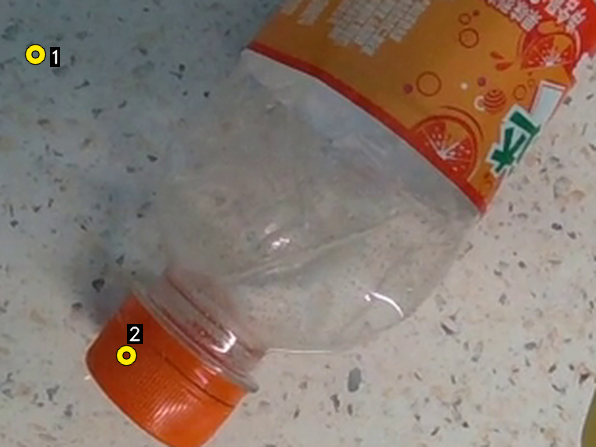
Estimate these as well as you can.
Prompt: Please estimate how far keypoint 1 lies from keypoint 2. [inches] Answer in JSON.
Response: {"answer_in": 2.8}

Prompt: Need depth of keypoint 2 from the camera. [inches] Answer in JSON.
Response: {"answer_in": 5.5}

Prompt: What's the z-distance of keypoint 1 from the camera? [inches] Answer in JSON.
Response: {"answer_in": 6.3}

